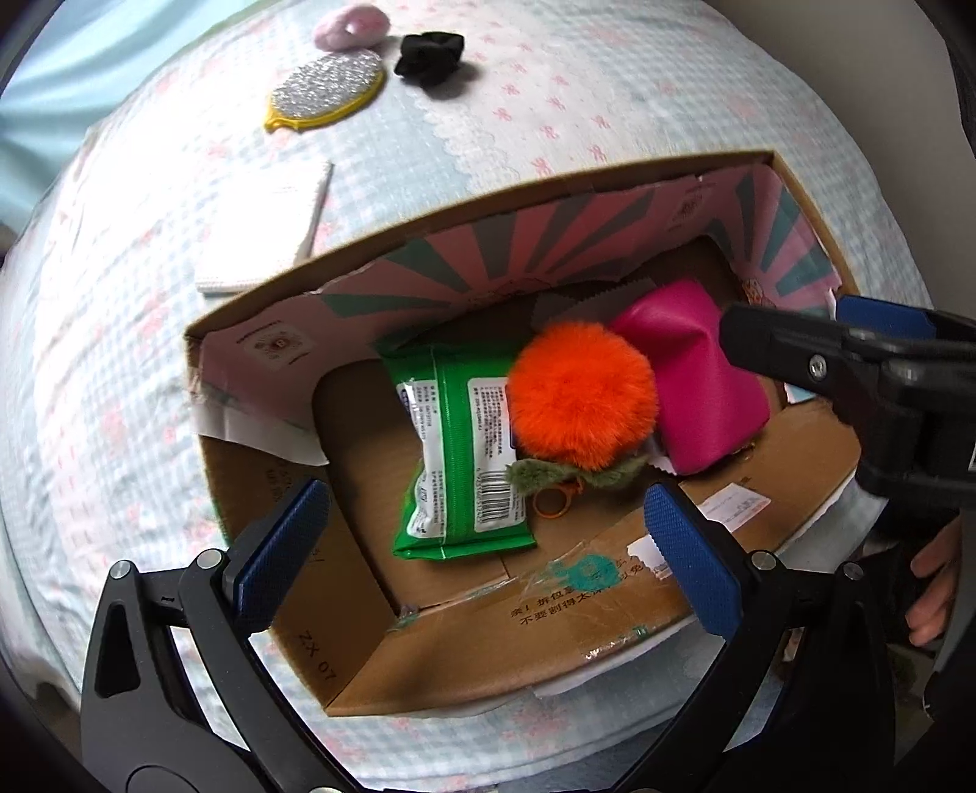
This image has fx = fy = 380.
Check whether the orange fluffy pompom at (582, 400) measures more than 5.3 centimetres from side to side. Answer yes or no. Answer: yes
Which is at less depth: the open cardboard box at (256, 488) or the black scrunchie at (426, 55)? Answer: the open cardboard box
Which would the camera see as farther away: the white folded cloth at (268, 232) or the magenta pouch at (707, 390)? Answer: the white folded cloth
